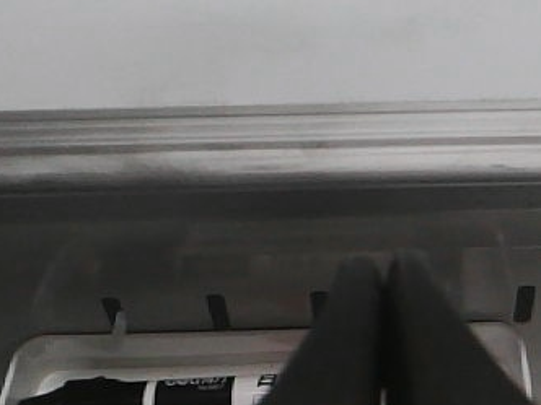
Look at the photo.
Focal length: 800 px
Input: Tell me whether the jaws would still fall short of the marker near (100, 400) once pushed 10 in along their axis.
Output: no
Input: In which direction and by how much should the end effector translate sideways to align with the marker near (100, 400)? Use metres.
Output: Roughly 0.107 m left for the marker near (100, 400).
